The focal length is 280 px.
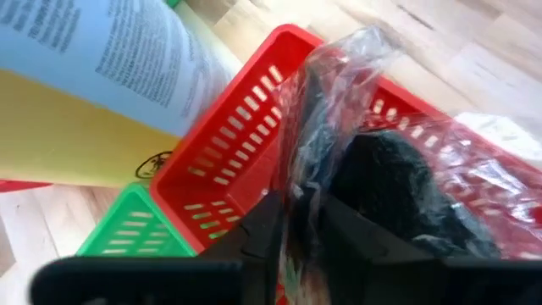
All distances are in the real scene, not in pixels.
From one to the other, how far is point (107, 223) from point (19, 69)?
0.324 feet

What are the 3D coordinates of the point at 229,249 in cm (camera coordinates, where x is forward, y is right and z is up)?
(6.2, -0.9, -2.2)

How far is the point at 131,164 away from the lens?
13.1 cm

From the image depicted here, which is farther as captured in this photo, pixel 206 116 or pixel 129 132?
pixel 206 116

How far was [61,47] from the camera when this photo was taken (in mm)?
80

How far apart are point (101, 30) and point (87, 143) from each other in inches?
1.65

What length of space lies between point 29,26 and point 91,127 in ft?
0.12

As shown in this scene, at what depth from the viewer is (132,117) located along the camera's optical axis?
111 millimetres

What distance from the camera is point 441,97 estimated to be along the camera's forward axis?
6.41 inches

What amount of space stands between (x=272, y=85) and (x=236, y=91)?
0.02 m

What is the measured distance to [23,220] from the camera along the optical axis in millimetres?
249

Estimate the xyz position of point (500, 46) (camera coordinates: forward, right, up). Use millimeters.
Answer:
(158, 133, 62)

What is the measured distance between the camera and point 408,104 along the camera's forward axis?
0.388ft

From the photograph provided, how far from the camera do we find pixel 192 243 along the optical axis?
130 millimetres

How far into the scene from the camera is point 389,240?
67 millimetres

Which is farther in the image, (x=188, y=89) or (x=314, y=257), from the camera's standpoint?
(x=188, y=89)
